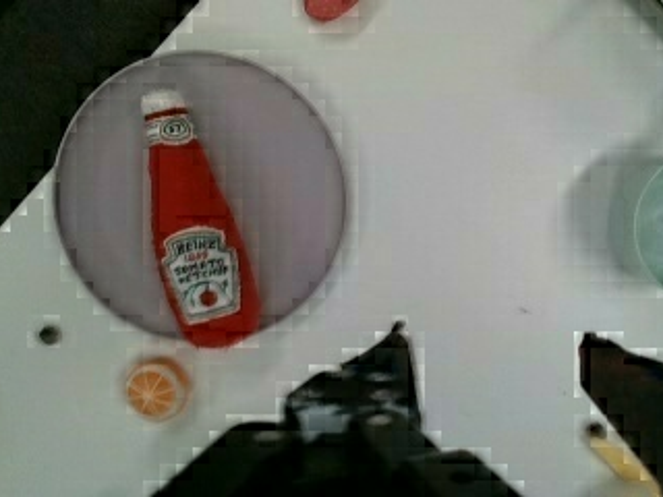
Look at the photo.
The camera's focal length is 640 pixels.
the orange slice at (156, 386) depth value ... 568 mm
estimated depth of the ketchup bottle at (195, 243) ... 520 mm
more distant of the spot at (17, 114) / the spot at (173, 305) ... the spot at (17, 114)
